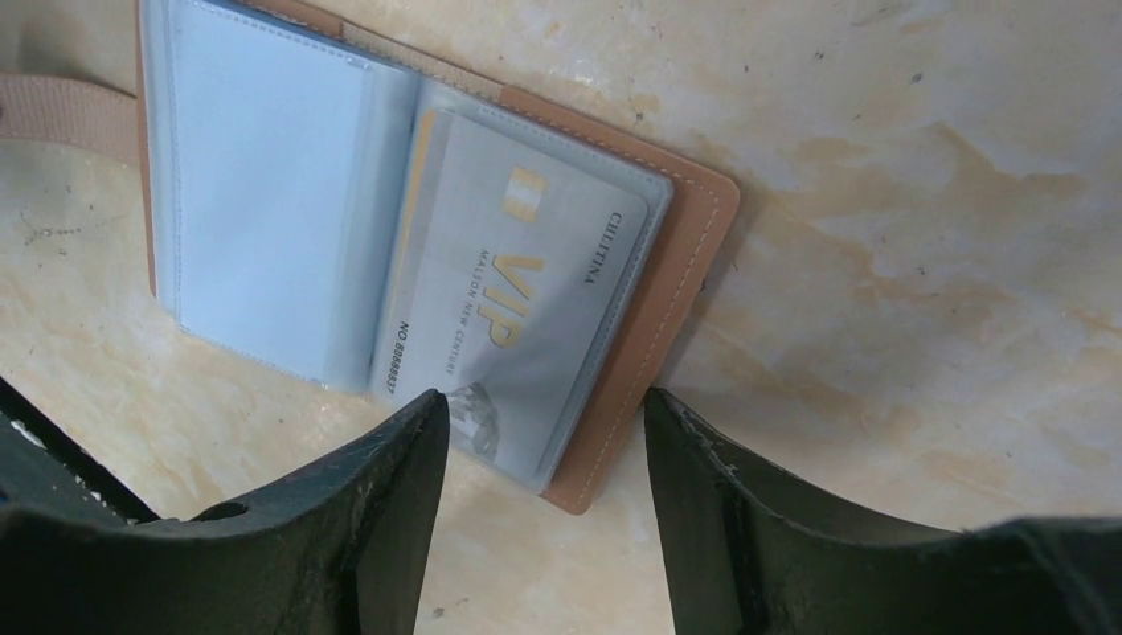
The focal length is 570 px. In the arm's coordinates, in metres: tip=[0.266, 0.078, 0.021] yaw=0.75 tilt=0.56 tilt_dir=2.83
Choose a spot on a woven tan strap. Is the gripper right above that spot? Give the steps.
Woven tan strap: at (60, 111)
Where the gripper would land: (549, 395)
Error right in the picture ≈ -0.162 m
Error up in the picture ≈ 0.067 m
Picture right, in the arm's axes = (cos(yaw), sin(yaw)) = (cos(0.75), sin(0.75)) = (0.732, 0.682)
Picture up, in the arm's axes = (-sin(yaw), cos(yaw)) = (-0.682, 0.732)
Move = error right × picture right + error up × picture up = -0.162 × (0.732, 0.682) + 0.067 × (-0.682, 0.732) = (-0.164, -0.061) m
Goal = tip + move = (0.266, 0.078) + (-0.164, -0.061) = (0.102, 0.017) m
Length of the move = √((-0.164)² + (-0.061)²) = 0.175 m
Lined up (within 0.02 m)? 0.175 ≥ 0.02, so no
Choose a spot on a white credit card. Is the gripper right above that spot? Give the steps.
White credit card: at (520, 230)
Where the gripper would land: (549, 395)
Error right in the picture ≈ -0.007 m
Error up in the picture ≈ 0.044 m
Picture right, in the arm's axes = (cos(yaw), sin(yaw)) = (cos(0.75), sin(0.75)) = (0.732, 0.682)
Picture up, in the arm's axes = (-sin(yaw), cos(yaw)) = (-0.682, 0.732)
Move = error right × picture right + error up × picture up = -0.007 × (0.732, 0.682) + 0.044 × (-0.682, 0.732) = (-0.035, 0.027) m
Goal = tip + move = (0.266, 0.078) + (-0.035, 0.027) = (0.231, 0.105) m
Length of the move = √((-0.035)² + 0.027²) = 0.044 m
Lined up (within 0.02 m)? 0.044 ≥ 0.02, so no
